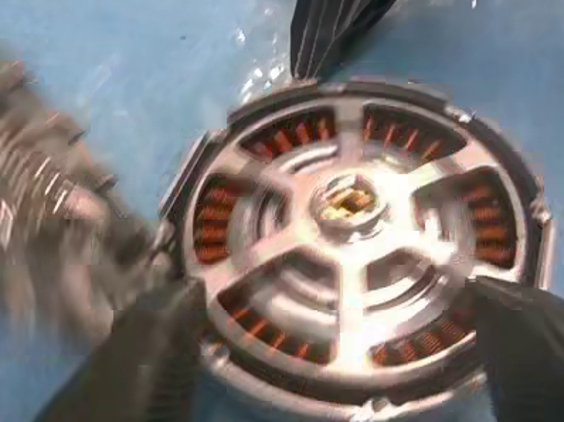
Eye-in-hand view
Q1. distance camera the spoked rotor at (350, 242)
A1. 0.128 meters.

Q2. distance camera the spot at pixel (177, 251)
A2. 0.130 meters.

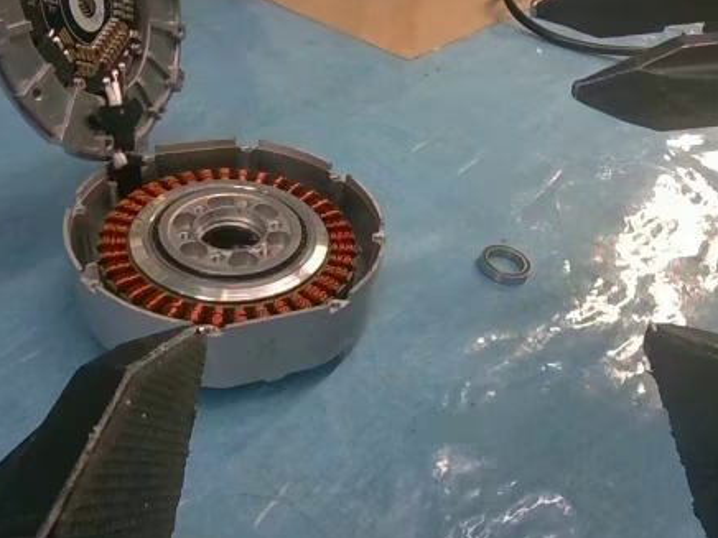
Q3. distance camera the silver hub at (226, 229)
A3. 0.203 meters.

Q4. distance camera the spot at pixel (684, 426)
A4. 0.088 meters.

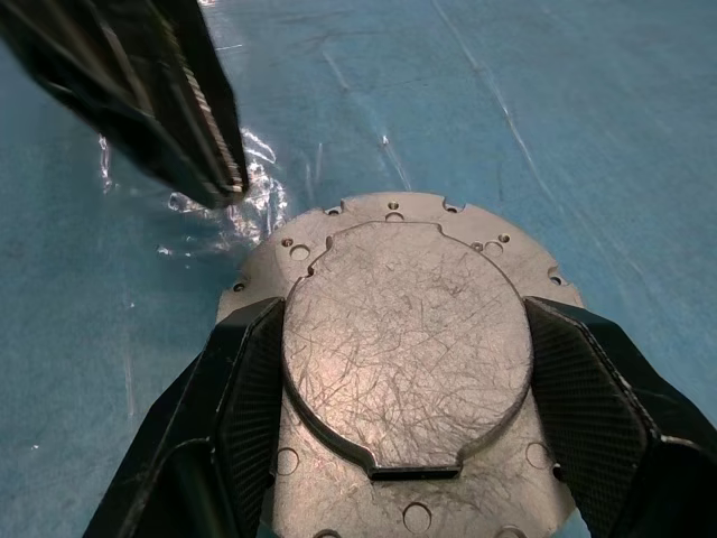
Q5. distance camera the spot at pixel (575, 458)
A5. 0.076 meters.

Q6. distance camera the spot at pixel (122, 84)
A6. 0.060 meters.

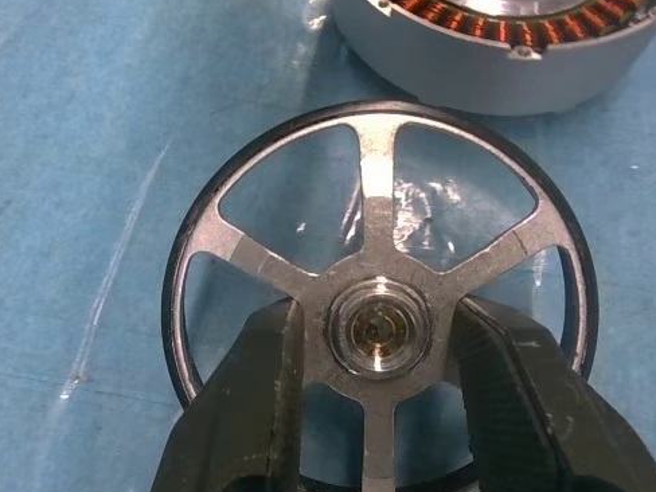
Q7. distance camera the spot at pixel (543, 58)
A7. 0.121 meters.

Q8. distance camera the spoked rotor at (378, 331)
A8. 0.093 meters.

